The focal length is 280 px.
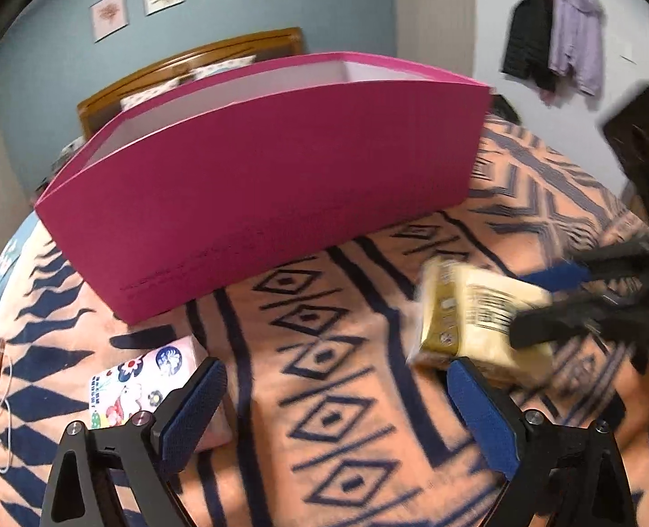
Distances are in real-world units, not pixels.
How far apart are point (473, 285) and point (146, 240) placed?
0.167 meters

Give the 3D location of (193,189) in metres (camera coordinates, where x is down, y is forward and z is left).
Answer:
(-0.036, 0.120, 0.063)

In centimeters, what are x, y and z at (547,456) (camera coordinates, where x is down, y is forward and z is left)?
(4.8, 4.0, -5.6)

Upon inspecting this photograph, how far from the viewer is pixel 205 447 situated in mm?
98

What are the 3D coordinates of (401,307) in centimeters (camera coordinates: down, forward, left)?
(2.4, 15.0, -4.3)

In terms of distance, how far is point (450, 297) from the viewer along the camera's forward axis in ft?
0.394

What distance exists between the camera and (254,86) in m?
0.282

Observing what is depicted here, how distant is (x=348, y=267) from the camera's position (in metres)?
0.173

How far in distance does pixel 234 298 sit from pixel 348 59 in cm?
32.1

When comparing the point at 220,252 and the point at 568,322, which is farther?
the point at 220,252

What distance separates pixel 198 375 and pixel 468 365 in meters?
0.103

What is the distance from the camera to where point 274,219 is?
15.3 centimetres

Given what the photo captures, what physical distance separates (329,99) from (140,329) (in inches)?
6.89

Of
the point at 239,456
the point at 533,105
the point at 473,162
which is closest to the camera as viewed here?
the point at 239,456

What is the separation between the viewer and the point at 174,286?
0.152m

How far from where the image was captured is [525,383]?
3.95 inches

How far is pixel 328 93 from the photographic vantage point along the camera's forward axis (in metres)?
0.114

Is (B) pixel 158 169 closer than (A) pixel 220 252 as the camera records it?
Yes

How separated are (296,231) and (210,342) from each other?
0.082 m

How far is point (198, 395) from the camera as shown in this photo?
8.2cm

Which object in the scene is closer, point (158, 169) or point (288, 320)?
point (158, 169)

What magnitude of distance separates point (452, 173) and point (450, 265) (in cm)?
9.4

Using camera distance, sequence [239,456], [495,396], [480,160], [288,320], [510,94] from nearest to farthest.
[495,396], [239,456], [288,320], [480,160], [510,94]
